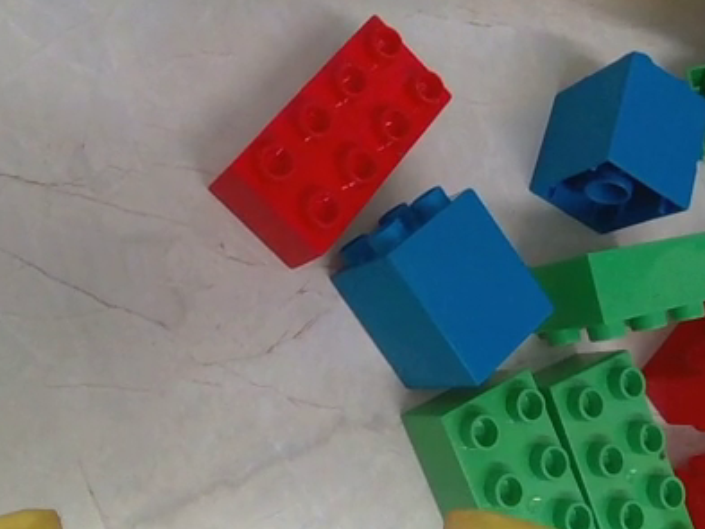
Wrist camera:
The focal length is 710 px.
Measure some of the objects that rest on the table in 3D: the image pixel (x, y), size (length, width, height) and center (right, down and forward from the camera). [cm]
1. blue toy brick: [436, 286]; [4.4, 3.3, 3.2]; [1.9, 0.6, 18.9] cm
2. red toy brick: [298, 185]; [6.5, 3.1, 2.4]; [-0.6, -3.2, 18.9] cm

